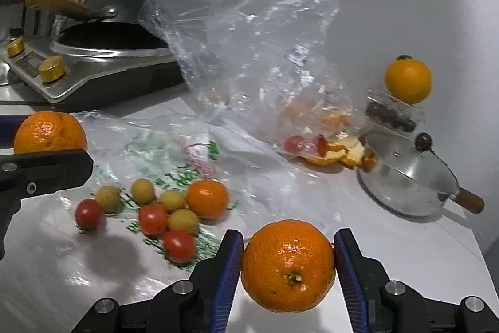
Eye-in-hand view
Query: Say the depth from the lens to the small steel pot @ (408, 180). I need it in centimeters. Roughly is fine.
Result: About 33 centimeters
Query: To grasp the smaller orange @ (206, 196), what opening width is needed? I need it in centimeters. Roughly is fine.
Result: About 4 centimeters
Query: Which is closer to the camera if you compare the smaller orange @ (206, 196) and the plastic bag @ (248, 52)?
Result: The smaller orange
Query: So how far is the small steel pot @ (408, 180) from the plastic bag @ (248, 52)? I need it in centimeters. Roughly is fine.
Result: About 28 centimeters
